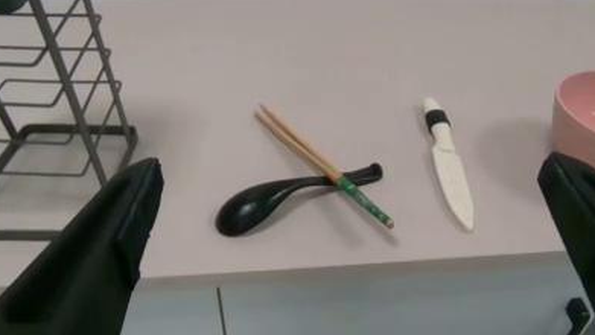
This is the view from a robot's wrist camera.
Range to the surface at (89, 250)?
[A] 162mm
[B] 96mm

[B]

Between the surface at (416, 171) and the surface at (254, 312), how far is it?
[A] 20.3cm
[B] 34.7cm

[A]

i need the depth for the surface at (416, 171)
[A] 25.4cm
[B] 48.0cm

[B]

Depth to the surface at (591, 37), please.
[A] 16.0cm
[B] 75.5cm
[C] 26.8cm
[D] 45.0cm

[B]

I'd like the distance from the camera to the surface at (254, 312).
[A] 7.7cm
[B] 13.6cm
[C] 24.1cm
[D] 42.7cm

[D]

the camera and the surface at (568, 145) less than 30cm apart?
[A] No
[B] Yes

[A]

